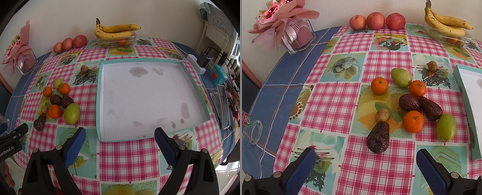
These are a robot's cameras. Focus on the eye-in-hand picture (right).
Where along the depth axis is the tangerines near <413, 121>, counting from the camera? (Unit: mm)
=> 176 millimeters.
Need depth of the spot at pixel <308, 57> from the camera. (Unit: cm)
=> 40.2 centimeters.
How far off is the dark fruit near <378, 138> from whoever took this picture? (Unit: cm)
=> 17.0 centimeters.
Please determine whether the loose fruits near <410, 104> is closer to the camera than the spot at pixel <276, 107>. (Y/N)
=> Y.
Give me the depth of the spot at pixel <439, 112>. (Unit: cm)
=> 17.8 centimeters.
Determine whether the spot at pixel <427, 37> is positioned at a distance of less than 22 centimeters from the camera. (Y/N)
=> N.
